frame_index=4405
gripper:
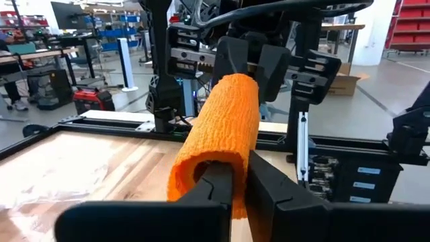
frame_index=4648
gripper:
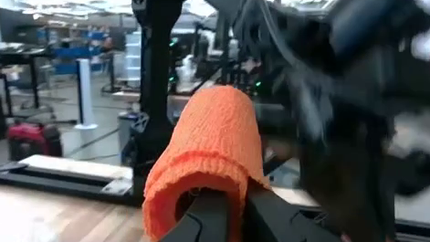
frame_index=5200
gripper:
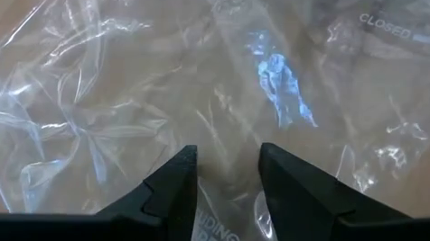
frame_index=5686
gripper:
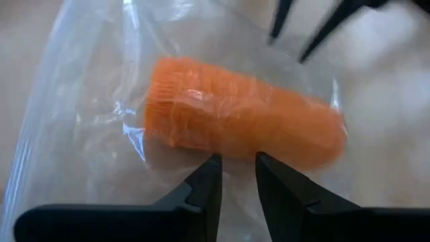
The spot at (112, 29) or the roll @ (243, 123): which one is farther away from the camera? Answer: The spot at (112, 29).
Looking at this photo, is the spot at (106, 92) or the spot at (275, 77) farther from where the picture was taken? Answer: The spot at (275, 77).
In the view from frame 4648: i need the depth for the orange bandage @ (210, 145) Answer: 0.10 m.
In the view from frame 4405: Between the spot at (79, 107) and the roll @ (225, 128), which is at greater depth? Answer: The spot at (79, 107).
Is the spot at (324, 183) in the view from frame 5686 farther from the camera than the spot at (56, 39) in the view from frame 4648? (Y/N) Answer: N.
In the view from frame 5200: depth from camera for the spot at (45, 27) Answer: 0.13 m.
